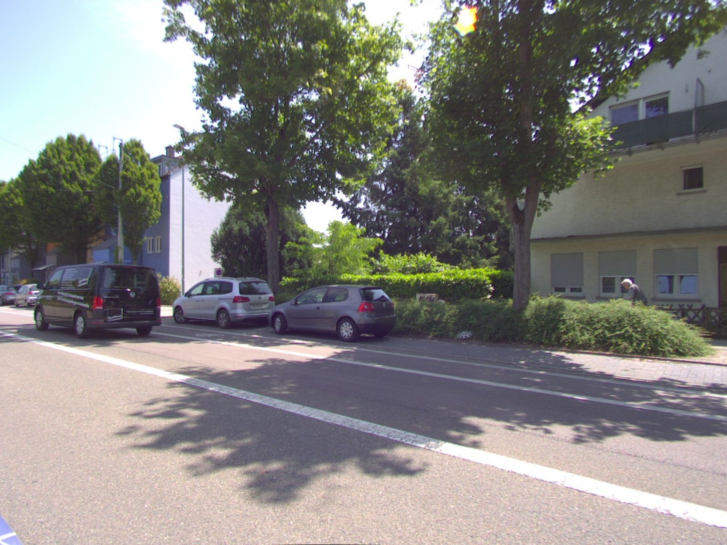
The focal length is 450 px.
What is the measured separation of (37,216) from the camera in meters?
33.8

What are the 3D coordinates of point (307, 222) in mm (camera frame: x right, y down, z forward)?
(-3147, -2746, 25320)

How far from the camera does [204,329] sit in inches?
600

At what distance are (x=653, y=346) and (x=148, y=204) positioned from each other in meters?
28.6

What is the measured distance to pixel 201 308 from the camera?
15703 millimetres

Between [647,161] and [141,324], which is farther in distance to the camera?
[647,161]

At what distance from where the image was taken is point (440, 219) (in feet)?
104

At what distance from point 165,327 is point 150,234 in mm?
26377

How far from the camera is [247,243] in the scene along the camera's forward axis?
25.5 metres

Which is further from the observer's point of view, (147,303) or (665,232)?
(665,232)

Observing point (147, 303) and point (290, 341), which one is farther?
point (290, 341)

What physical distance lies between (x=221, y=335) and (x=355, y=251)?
10499mm

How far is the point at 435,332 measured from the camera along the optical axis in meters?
12.8

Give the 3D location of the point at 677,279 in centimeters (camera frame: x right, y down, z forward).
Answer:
(1080, 25, 1655)

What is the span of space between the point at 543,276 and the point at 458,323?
32.4m

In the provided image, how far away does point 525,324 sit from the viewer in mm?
11459

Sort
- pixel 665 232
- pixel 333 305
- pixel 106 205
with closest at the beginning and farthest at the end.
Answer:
pixel 333 305, pixel 665 232, pixel 106 205

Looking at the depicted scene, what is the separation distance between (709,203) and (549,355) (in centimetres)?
1024

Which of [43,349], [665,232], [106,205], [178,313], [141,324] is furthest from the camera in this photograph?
[106,205]

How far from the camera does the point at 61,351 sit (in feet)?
28.8

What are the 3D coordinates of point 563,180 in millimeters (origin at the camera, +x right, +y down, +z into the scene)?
(4823, -2174, 11388)

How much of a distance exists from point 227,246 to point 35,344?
1445cm

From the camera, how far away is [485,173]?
37.8 feet
